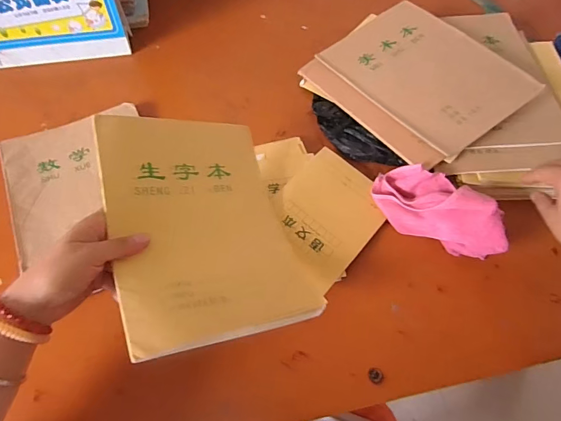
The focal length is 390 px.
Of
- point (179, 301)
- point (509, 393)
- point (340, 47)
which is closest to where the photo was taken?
point (179, 301)

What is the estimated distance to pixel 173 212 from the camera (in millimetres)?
415

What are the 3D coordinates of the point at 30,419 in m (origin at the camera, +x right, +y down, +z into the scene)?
(-0.250, 0.209, 0.393)

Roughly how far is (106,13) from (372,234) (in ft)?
1.643

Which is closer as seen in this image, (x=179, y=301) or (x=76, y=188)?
(x=179, y=301)

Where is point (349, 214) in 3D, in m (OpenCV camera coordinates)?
(0.085, 0.006, 0.490)

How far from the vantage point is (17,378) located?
1.079 ft

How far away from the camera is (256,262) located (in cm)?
41.7

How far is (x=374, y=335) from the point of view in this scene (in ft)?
1.415

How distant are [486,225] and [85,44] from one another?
24.56 inches

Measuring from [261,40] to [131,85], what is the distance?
0.222 m

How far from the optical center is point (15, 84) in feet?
1.965

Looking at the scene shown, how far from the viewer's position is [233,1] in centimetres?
69.7

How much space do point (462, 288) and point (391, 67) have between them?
1.033 ft

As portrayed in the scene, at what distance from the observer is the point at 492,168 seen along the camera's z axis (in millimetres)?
482

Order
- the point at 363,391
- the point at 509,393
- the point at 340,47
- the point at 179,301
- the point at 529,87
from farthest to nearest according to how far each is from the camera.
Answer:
the point at 509,393 → the point at 340,47 → the point at 529,87 → the point at 363,391 → the point at 179,301

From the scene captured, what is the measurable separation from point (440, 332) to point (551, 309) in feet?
0.417

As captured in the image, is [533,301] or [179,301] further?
[533,301]

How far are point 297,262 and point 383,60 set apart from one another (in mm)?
331

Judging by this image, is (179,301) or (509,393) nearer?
(179,301)

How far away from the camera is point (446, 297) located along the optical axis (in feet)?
1.494

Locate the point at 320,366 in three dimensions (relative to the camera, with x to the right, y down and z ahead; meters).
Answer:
(0.044, 0.168, 0.423)

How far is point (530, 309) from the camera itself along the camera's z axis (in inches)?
17.72
